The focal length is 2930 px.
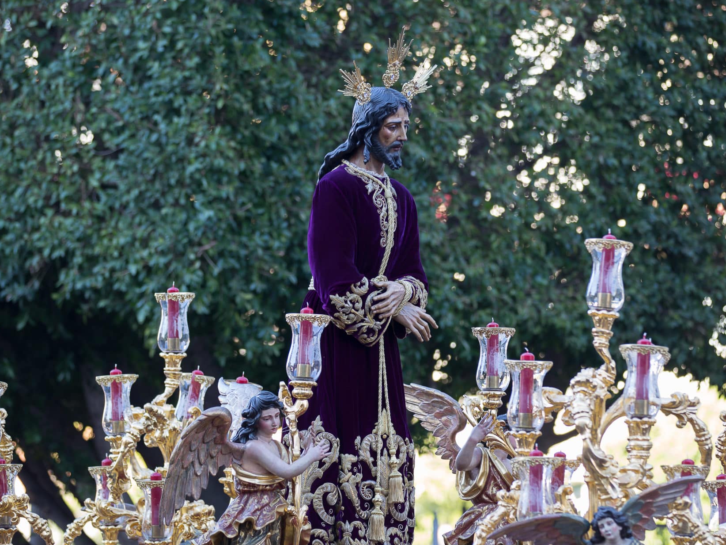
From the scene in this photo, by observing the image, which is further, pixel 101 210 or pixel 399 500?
pixel 101 210

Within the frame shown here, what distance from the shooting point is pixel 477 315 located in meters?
26.1

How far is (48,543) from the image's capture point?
1621 centimetres

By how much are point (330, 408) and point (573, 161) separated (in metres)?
14.1

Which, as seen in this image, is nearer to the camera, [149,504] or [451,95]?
[149,504]

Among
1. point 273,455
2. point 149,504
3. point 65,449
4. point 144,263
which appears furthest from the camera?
point 65,449

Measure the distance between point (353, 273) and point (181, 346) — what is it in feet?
9.37

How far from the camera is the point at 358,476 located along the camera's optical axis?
1353 centimetres

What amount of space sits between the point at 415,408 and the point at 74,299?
11237mm

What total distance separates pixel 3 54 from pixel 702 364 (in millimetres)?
7080

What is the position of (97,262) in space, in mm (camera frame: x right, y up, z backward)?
(-2295, 84, -25306)

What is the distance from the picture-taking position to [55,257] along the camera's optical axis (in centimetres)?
2517

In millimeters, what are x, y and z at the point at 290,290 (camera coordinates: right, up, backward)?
(-630, -153, -25386)

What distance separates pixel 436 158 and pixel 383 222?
12.8m

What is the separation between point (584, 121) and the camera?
89.7 feet

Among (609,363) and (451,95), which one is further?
(451,95)

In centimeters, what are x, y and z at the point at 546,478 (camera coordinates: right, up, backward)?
(80, -90, -1278)

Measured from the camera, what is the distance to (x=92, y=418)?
93.0 ft

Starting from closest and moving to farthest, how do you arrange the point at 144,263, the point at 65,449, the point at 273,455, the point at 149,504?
the point at 273,455 → the point at 149,504 → the point at 144,263 → the point at 65,449

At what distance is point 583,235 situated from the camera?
89.4 feet

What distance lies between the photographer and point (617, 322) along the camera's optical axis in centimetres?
2691

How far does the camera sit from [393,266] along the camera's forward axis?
1392cm

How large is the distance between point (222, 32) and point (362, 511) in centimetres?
1181
